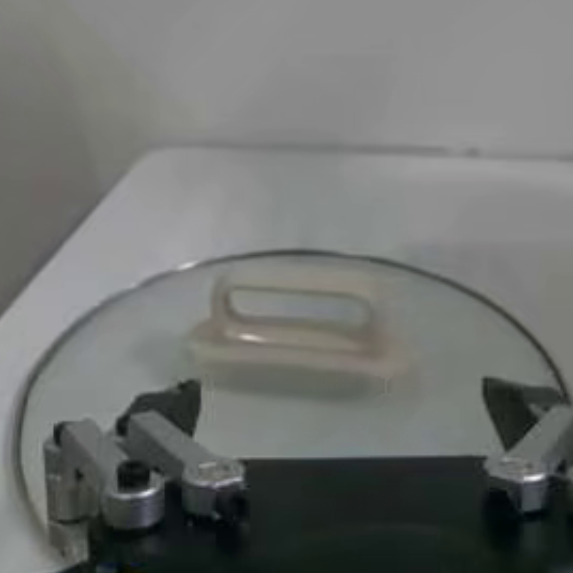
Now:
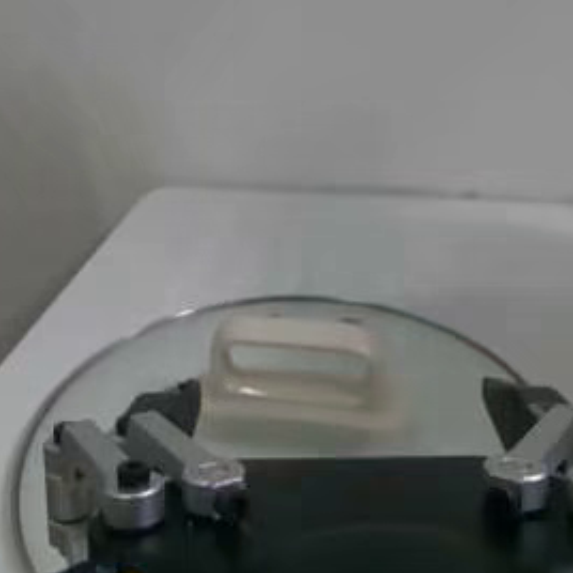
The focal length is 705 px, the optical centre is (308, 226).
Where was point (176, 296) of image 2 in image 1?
[177, 250]
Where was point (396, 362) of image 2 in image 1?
[398, 312]
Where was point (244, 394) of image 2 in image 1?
[245, 340]
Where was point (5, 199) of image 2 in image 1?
[2, 161]
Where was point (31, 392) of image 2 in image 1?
[30, 343]
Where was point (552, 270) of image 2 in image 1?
[554, 225]
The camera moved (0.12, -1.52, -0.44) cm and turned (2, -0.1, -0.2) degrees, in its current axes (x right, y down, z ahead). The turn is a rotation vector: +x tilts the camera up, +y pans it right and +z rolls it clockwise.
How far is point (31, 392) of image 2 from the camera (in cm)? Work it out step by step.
Same point in image 1: (30, 343)
Lens distortion: small
Corrected for the turn = (30, 343) rotated by (-2, 0.1, 0.2) degrees = (29, 367)
Shift in y = 367 - 392 = -25 px
Pixels from centre = 367 - 226 = 141 px
Depth = (focal length * move down - pixels from centre * move ahead) / shift = (705 * (-1.52) - 141 * (-0.44)) / (-25) = (-1071.6 - (-62.04)) / (-25) = -1009.56 / (-25) = 40.4 cm
